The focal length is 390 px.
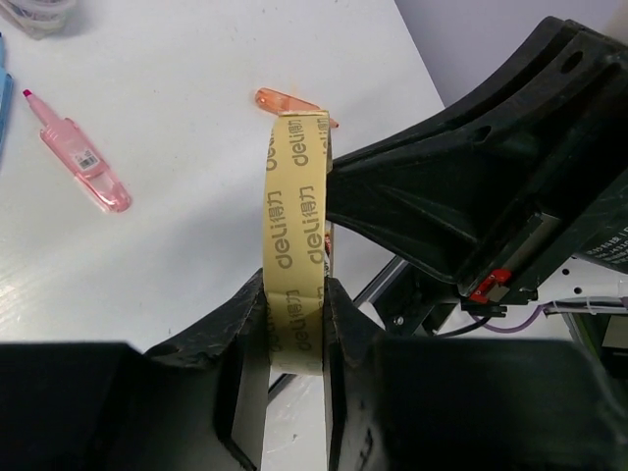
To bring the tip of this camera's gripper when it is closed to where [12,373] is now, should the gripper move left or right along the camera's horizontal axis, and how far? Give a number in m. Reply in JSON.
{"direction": "left", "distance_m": 0.019}

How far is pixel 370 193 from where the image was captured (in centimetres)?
16.5

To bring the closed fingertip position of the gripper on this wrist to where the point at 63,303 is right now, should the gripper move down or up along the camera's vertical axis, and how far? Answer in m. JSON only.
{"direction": "down", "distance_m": 0.034}

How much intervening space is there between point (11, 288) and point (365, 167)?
0.926ft

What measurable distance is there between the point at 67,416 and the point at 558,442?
0.131ft

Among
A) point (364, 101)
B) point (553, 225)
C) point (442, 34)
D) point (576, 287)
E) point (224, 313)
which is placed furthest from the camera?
point (442, 34)

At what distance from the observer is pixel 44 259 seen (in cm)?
29.6

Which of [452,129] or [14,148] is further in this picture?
[14,148]

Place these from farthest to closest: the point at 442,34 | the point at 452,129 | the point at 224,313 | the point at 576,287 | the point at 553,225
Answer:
the point at 442,34, the point at 576,287, the point at 452,129, the point at 553,225, the point at 224,313

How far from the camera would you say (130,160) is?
0.342 meters

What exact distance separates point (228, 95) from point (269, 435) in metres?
0.350

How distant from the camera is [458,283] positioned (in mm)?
169

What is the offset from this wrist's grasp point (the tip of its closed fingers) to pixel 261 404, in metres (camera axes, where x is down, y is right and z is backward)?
(0.037, -0.011, 0.025)

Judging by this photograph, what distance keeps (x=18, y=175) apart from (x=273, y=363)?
284 mm

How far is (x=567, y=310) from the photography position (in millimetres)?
706

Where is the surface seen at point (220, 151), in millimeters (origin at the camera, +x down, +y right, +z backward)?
(-89, -96, -393)

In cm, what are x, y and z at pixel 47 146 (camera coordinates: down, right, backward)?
(-7.4, -21.4, -30.6)

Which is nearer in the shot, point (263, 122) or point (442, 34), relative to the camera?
point (263, 122)

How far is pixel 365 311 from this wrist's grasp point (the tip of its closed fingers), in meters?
0.336

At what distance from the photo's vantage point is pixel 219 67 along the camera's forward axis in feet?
1.323

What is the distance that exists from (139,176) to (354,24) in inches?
14.70

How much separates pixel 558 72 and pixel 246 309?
124 millimetres

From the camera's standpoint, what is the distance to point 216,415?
0.224ft

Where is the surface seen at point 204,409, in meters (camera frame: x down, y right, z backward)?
(0.027, -0.017, -0.061)

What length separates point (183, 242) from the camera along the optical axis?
36.0 cm

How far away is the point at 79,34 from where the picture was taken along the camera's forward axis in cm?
33.0

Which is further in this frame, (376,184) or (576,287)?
(576,287)
